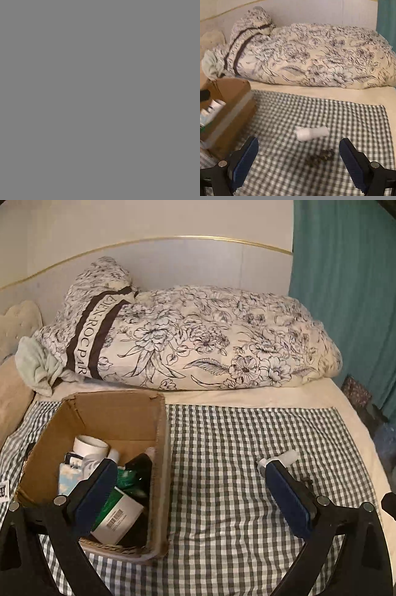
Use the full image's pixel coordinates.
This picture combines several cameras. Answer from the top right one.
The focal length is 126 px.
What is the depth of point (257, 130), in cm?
43.7
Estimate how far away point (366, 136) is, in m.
0.369
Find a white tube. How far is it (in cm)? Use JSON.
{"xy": [311, 133], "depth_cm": 38.3}
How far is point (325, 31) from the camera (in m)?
0.683
